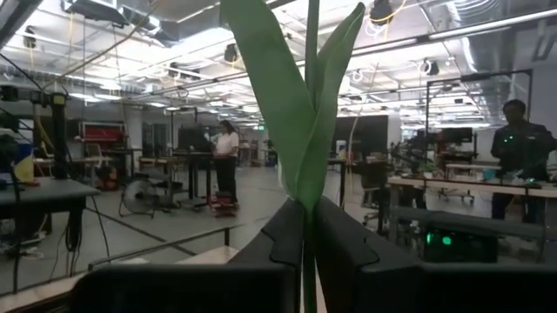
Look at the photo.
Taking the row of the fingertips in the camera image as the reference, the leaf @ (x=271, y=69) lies above it.
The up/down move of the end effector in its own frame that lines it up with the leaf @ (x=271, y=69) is 50 mm up.
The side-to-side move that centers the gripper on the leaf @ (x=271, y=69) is 13 mm to the left.
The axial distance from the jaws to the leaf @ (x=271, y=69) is 12 mm.
